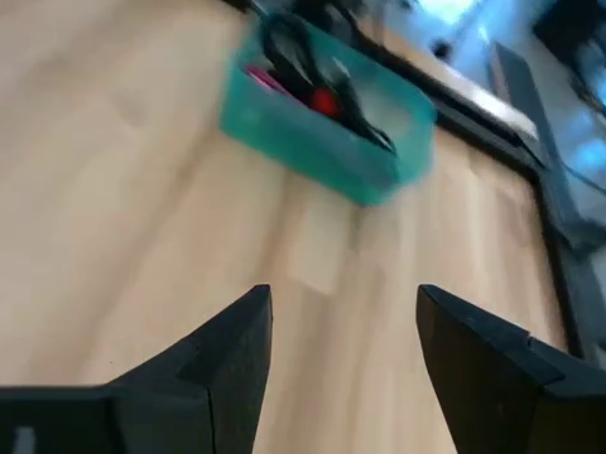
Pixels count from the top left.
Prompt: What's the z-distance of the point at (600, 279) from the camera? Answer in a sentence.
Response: It's 224.6 cm away.

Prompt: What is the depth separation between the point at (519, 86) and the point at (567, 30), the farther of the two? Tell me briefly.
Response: Around 88.0 cm, I think.

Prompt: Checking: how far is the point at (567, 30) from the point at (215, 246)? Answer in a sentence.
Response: I get 532.1 cm.

